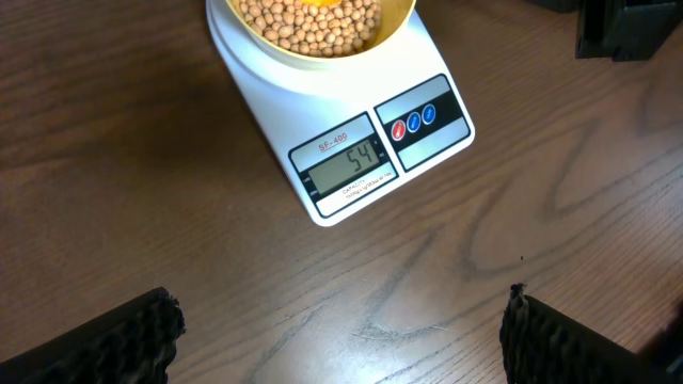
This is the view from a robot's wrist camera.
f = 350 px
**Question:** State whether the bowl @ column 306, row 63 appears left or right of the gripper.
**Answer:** left

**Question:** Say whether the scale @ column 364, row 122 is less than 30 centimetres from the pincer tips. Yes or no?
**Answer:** Yes

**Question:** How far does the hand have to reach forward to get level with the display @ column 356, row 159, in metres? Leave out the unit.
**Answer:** 0.169

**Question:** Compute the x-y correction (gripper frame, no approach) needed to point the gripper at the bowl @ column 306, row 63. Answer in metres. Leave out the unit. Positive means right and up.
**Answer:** (-0.023, 0.050)

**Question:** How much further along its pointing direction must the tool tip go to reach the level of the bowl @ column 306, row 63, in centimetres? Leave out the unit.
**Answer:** 15.1

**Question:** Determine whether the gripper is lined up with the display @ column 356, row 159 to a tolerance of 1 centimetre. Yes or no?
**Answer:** No

